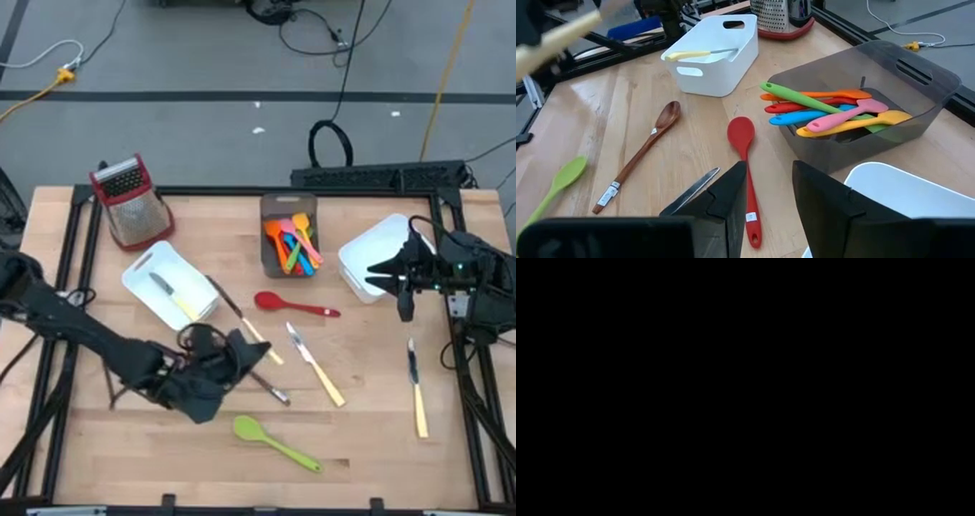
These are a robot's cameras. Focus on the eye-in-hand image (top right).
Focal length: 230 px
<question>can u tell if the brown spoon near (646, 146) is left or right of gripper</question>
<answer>left</answer>
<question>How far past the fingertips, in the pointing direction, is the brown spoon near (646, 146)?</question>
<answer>Something like 10.3 in.</answer>
